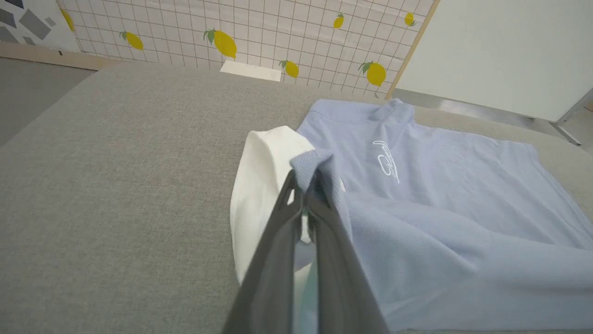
Say how far pixel (x=418, y=175) is from pixel (x=190, y=316). Use centimeters. Reply in plain English.
roughly 29.5cm
Can you tell me which is farther away, pixel (x=179, y=75) or pixel (x=45, y=159)? Reply in plain English.
My answer is pixel (x=179, y=75).
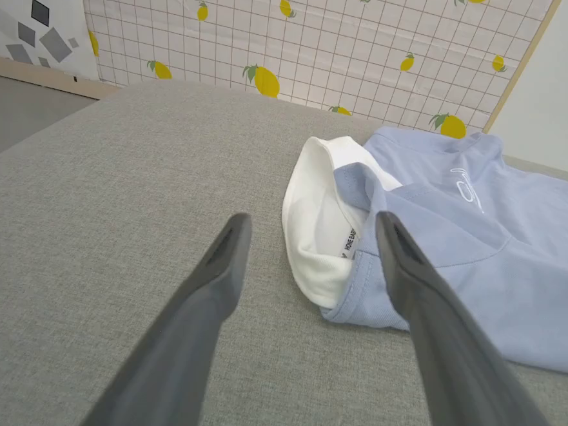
Say how far pixel (x=113, y=56) is from pixel (x=516, y=142). Use centimeters. Reply in plain English.
roughly 140.8cm
Can you tell me which is farther away, pixel (x=101, y=243) or pixel (x=222, y=172)? Reply in plain English.
My answer is pixel (x=222, y=172).
